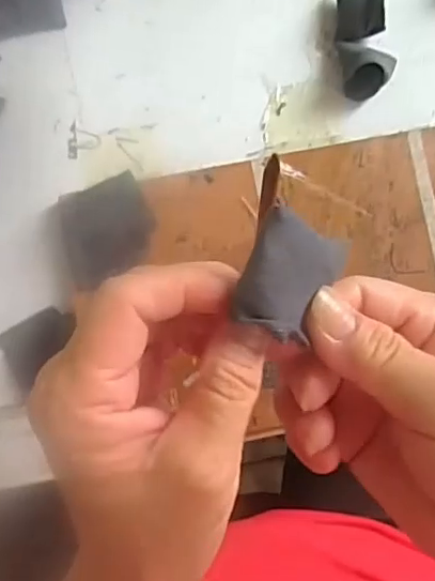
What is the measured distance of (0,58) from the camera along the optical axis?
43.7cm

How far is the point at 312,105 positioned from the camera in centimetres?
43.4

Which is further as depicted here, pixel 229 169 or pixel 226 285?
pixel 229 169

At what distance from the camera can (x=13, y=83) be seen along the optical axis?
0.436 m

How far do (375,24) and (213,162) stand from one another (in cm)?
14.8

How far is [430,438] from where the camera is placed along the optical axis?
0.190 metres

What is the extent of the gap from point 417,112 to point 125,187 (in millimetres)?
213

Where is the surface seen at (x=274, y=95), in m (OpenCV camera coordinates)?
(0.041, -0.139, 0.435)

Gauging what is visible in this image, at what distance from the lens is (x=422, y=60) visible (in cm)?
43.7

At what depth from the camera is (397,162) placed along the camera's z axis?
41.5cm

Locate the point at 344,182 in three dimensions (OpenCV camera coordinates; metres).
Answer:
(0.087, -0.074, 0.415)

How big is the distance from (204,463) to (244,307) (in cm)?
4.5

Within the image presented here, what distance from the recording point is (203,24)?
443 mm

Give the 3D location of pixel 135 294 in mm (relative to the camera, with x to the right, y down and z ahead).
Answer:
(-23, 1, 173)

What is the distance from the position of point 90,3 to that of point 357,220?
0.250 metres

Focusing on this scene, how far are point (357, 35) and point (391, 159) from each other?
9.4cm

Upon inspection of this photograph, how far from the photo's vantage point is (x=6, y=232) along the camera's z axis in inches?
16.59

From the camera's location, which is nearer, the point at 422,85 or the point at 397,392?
the point at 397,392

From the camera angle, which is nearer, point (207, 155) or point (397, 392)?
point (397, 392)

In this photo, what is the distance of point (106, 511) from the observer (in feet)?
0.578

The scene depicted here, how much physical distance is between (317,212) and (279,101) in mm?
89
